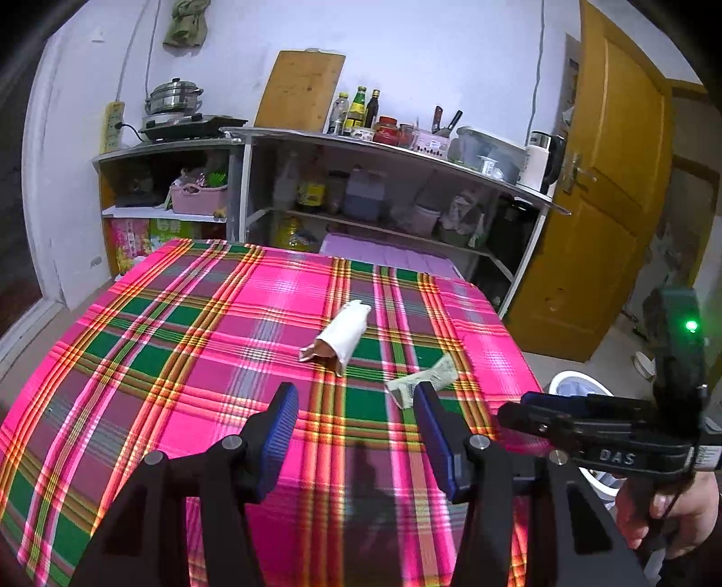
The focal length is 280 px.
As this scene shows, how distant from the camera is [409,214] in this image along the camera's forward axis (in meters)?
1.121

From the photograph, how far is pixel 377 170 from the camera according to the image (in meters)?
1.145

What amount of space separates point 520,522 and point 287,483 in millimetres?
186

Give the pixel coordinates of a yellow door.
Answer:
(600, 203)

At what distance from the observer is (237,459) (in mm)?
66

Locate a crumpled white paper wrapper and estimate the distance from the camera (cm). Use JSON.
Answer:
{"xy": [340, 333], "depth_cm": 24.4}

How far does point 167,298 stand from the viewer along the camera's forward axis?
290 mm

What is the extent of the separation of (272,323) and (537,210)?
1245 mm

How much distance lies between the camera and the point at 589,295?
3.507ft

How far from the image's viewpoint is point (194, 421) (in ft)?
0.562

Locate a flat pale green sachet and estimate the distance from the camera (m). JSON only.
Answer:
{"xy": [442, 372], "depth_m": 0.258}

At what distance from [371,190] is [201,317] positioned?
944mm

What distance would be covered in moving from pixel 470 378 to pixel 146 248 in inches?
48.94

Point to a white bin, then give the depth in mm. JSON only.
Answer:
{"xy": [577, 383], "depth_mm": 362}

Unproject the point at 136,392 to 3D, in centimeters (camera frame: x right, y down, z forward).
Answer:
(-19.6, 8.1, 17.2)

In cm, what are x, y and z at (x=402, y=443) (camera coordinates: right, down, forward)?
(3.4, 11.9, 19.7)

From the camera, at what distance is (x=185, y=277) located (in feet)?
1.108

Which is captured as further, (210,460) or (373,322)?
(373,322)

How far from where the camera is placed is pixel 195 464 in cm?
6.3

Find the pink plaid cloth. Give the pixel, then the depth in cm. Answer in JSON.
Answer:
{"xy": [180, 361], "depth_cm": 21.6}

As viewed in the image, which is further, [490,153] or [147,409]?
[490,153]

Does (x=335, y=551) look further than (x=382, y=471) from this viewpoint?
No
